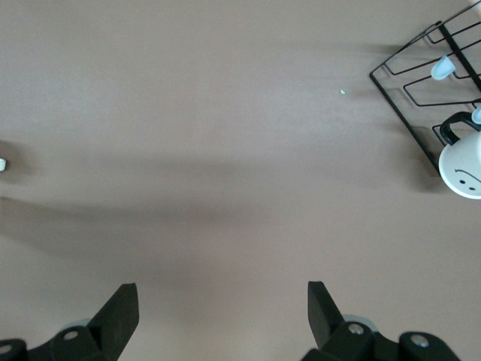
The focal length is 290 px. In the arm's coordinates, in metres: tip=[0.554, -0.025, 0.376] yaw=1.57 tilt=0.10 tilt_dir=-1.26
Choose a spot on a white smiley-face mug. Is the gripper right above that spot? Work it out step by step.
White smiley-face mug: at (460, 158)
Going straight down, the gripper lands at: (253, 184)
Error right in the picture ≈ 0.286 m
Error up in the picture ≈ 0.054 m
Picture right, in the arm's axes = (cos(yaw), sin(yaw)) = (cos(1.57), sin(1.57)) = (0.001, 1.000)
Picture up, in the arm's axes = (-sin(yaw), cos(yaw)) = (-1.000, 0.001)
Move = error right × picture right + error up × picture up = 0.286 × (0.001, 1.000) + 0.054 × (-1.000, 0.001) = (-0.054, 0.286) m
Target = tip + move = (0.554, -0.025) + (-0.054, 0.286) = (0.500, 0.261) m
Distance to move = √((-0.054)² + 0.286²) = 0.291 m
Lined up (within 0.02 m)? 0.291 ≥ 0.02, so no
